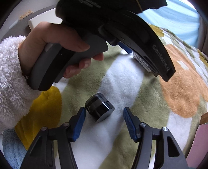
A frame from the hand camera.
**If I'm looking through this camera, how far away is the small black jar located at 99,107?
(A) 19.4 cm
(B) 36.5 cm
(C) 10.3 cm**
C

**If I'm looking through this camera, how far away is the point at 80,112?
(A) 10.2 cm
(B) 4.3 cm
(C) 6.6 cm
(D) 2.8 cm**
A

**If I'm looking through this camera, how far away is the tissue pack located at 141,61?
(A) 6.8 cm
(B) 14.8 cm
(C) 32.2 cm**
B

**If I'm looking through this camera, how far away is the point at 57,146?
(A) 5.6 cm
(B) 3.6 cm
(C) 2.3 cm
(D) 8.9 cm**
D

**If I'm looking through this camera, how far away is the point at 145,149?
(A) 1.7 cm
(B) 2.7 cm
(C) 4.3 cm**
C

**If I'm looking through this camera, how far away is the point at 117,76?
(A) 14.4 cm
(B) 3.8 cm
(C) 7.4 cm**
A

